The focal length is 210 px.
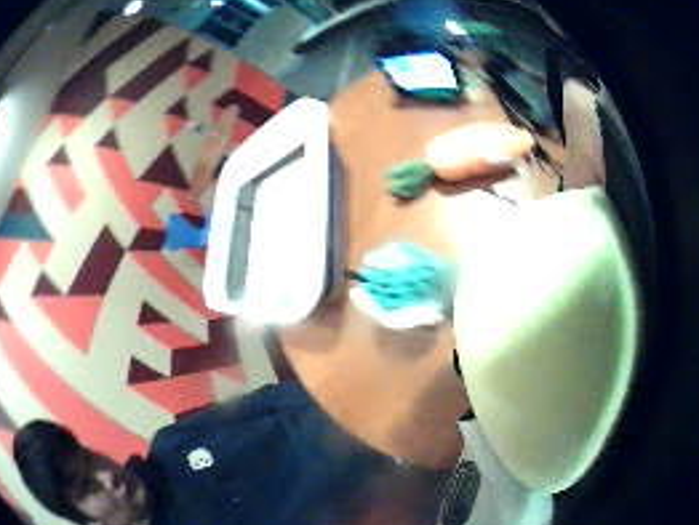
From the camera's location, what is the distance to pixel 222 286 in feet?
1.212

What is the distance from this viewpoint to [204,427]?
0.981 ft

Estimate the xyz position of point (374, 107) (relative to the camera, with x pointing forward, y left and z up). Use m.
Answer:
(0.378, -0.068, 0.322)

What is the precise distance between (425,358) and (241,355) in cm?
155.0

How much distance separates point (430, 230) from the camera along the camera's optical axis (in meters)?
0.293

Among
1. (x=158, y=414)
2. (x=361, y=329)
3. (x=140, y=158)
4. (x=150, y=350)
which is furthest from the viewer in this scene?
(x=140, y=158)

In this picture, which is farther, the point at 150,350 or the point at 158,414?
the point at 150,350

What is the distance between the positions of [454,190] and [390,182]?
94mm

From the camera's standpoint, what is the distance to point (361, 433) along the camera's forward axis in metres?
0.252

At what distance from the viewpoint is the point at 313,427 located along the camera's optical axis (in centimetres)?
37.8

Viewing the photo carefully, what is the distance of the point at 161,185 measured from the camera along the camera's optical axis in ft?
4.870

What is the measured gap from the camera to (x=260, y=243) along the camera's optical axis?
0.417 m

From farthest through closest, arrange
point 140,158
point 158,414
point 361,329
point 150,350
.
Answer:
point 140,158, point 150,350, point 158,414, point 361,329

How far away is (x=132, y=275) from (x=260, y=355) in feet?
4.298

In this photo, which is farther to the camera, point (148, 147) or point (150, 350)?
point (148, 147)

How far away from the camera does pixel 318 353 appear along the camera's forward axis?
1.079 feet

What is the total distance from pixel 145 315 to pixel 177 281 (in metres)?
0.529

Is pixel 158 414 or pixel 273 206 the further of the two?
pixel 158 414

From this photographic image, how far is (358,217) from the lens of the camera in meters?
0.358

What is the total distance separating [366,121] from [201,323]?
67.73 inches

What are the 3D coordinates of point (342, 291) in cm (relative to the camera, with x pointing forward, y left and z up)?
(33.8, 1.0, -4.8)

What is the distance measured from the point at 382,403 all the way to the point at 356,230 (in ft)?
0.892

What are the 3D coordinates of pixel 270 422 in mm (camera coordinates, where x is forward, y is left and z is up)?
(373, 163, -375)
